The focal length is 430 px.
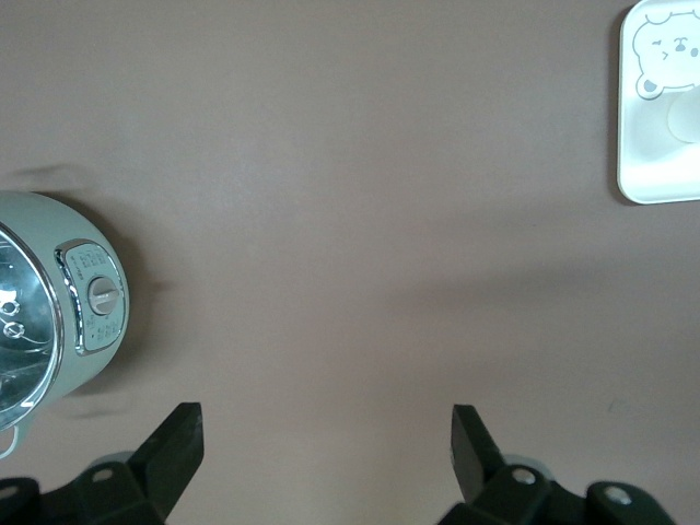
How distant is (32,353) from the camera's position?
458mm

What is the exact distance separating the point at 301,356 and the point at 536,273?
1.015 ft

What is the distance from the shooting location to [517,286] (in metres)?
0.519

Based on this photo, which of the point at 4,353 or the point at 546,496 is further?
the point at 4,353

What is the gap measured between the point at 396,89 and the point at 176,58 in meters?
0.255

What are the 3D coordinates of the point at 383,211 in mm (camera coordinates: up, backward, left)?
(66, -508, -36)

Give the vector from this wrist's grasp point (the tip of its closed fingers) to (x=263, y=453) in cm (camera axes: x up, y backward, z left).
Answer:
(-18.8, -40.2, 11.1)

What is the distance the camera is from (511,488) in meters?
0.104

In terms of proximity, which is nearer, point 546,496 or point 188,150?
point 546,496

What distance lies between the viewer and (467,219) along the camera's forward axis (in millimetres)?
507

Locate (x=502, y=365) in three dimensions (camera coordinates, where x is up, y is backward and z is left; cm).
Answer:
(-12.5, -53.7, -18.9)

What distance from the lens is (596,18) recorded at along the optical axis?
466mm

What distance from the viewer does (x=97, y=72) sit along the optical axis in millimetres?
488

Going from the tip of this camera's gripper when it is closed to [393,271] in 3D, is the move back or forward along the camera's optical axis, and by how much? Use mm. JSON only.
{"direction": "forward", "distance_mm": 355}

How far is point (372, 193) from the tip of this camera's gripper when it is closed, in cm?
37.3

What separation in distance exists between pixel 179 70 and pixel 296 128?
0.150 metres

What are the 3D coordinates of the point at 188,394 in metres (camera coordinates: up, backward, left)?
(-0.167, -0.555, 0.217)

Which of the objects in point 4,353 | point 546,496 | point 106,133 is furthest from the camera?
point 106,133

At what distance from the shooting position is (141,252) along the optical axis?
52.3 centimetres

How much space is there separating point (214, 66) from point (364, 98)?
176 millimetres

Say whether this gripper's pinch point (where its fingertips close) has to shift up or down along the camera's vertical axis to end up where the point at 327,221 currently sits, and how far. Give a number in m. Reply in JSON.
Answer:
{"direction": "up", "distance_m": 0.117}

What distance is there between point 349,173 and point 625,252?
346 mm

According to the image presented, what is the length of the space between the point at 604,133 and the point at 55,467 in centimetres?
82.6

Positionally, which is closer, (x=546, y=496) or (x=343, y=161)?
(x=546, y=496)

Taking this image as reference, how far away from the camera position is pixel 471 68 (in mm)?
478

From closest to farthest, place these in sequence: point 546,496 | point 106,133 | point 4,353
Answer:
point 546,496 → point 4,353 → point 106,133

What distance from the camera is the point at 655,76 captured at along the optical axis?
1.546 ft
